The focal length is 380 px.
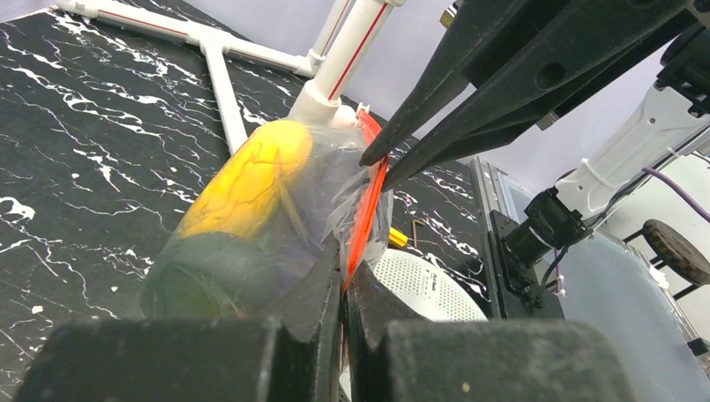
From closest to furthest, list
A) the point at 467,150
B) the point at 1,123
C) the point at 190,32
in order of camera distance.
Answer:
the point at 467,150, the point at 1,123, the point at 190,32

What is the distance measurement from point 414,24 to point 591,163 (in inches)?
16.11

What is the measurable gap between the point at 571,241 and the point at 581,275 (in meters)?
0.23

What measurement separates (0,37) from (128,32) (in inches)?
6.21

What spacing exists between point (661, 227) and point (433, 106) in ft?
7.11

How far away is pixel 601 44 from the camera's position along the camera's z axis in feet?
0.40

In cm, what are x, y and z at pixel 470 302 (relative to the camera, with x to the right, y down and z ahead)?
(12.2, 10.8, 40.3)

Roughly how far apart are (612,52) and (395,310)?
110 millimetres

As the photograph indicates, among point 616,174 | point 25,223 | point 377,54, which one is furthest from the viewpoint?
point 377,54

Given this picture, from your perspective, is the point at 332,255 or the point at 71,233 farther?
the point at 71,233

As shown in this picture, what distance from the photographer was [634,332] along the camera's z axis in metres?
0.70

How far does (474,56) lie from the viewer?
146 millimetres

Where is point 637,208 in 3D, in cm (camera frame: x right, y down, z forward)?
(171.4, 4.6, 231.2)

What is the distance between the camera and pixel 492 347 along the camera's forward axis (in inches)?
1.24

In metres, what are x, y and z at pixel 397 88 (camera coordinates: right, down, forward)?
(0.089, -0.236, 0.805)

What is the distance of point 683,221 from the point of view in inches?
83.04

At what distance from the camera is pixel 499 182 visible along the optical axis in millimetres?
855

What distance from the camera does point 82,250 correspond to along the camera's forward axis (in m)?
0.30

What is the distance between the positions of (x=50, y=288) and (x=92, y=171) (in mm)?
129

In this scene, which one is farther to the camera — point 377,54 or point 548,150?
point 548,150

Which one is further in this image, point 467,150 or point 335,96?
point 335,96

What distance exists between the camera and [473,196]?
746 millimetres

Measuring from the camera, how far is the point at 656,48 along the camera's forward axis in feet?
0.47
